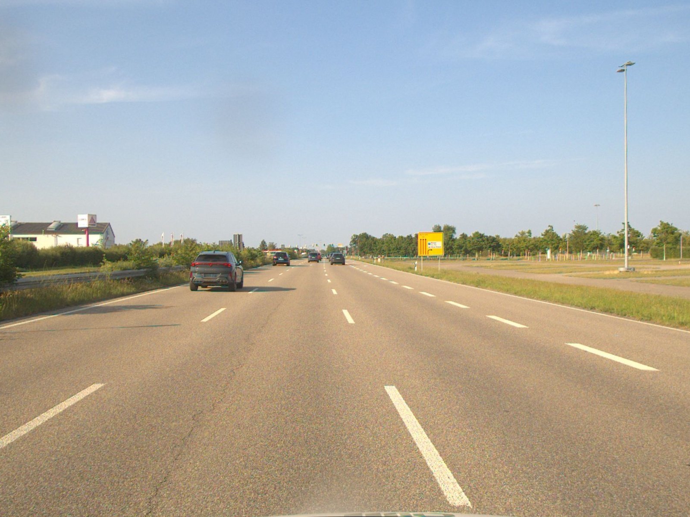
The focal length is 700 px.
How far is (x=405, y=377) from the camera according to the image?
29.4 feet

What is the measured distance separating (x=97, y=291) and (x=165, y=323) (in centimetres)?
927

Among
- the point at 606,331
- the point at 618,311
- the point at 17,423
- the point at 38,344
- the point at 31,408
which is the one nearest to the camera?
the point at 17,423

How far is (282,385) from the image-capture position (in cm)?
820

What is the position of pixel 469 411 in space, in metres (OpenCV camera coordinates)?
(1.25, 1.46, 6.95)

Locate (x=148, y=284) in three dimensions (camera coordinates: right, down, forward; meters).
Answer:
(-8.75, 1.12, 31.37)

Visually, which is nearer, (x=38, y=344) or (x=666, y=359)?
(x=666, y=359)

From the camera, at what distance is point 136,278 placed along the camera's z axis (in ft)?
102

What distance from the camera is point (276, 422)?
21.4 feet

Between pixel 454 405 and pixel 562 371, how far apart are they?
287 cm

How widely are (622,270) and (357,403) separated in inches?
2552

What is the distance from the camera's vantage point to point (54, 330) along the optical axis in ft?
45.4

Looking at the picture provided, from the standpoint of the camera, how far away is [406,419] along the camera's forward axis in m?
6.62

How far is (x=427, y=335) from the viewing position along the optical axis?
45.2 feet

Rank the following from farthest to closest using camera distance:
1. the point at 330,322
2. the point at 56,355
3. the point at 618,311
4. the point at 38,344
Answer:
the point at 618,311
the point at 330,322
the point at 38,344
the point at 56,355

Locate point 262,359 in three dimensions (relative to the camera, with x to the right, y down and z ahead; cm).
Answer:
(-121, 142, 1028)

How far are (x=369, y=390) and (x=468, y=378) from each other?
1.59m

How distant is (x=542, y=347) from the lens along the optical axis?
469 inches

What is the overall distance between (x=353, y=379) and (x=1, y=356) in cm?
546

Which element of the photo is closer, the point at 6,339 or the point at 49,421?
the point at 49,421

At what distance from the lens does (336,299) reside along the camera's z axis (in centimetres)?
2458

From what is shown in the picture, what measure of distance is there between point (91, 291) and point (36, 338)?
1152 cm

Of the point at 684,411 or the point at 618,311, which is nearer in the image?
the point at 684,411
